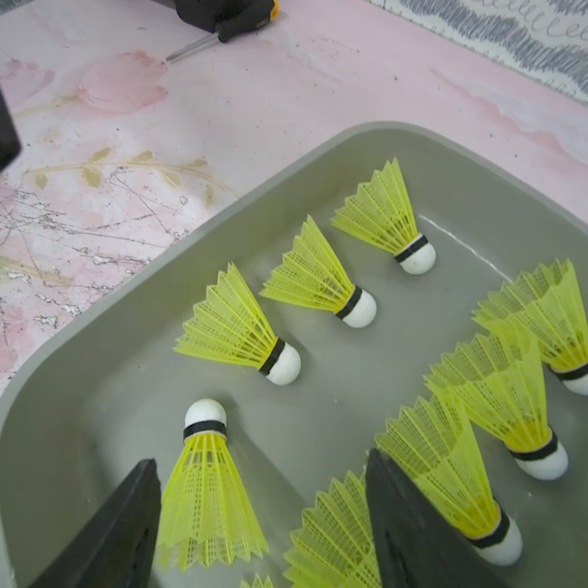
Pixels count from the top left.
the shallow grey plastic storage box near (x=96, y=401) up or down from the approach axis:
down
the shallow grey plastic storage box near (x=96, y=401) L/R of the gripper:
left
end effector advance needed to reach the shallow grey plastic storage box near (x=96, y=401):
102 millimetres
